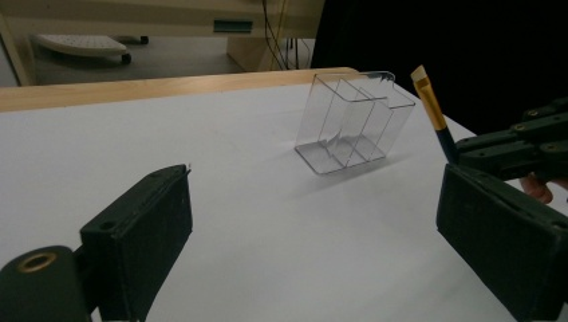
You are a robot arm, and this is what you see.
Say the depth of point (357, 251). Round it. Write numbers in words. Twenty-seven centimetres
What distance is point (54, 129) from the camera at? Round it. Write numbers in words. Thirty-one centimetres
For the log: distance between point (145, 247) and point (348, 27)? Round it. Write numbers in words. One hundred fifty centimetres
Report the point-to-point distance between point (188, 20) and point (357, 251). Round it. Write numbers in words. One hundred forty-one centimetres
